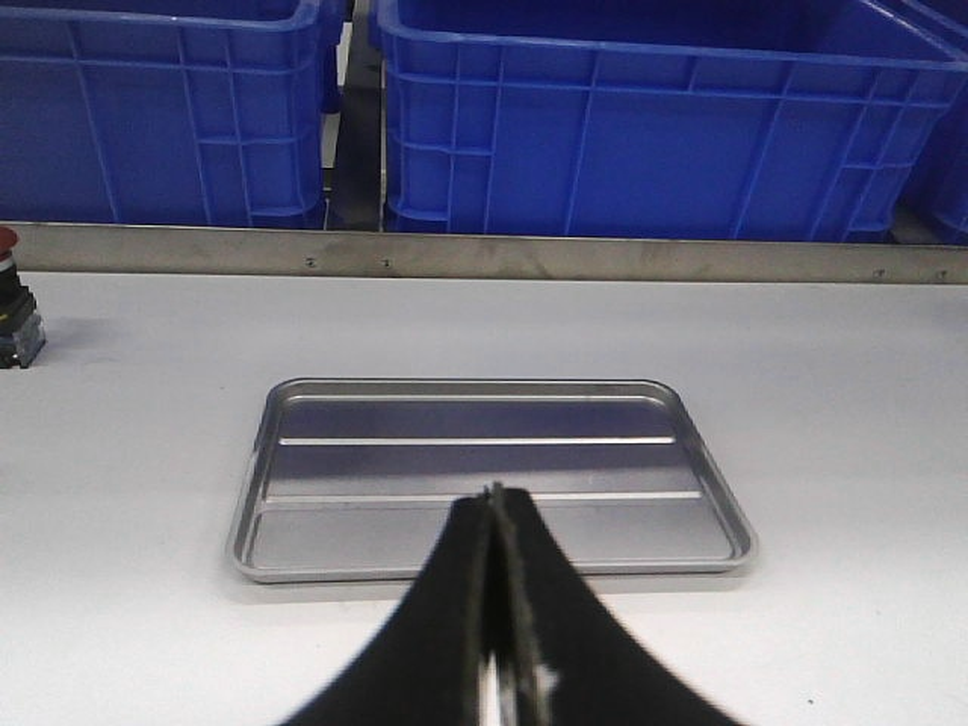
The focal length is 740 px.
> In gripper-forward terms, how far away is the metal tray seen at (360,462) from the tips? Use a full sentence.
In the pointing direction, the distance still to close between the jaws and the metal tray seen at (360,462) is 244 mm.
> How far do I shift left or right to line up with the metal tray seen at (360,462)? Use a full sentence.
Measured left/right from the fingertips, the metal tray seen at (360,462) sits 67 mm to the left.
